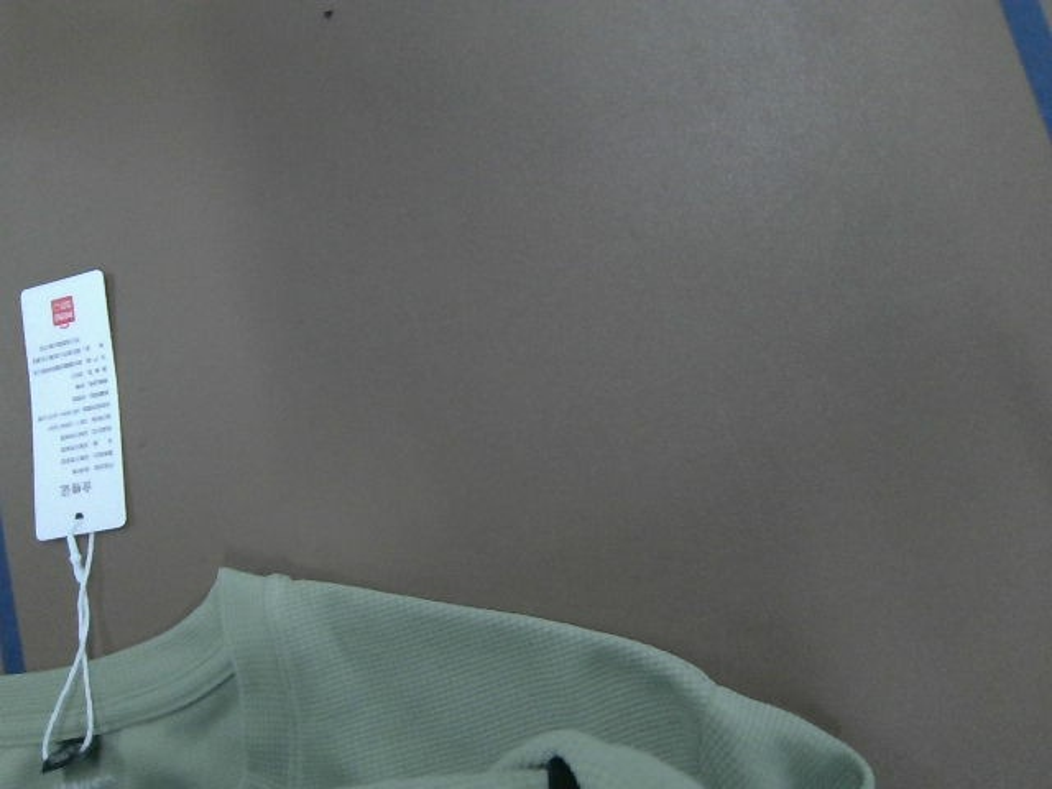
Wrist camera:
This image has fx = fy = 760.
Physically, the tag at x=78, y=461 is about 0.10 meters in length.
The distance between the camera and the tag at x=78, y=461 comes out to 0.29 meters.
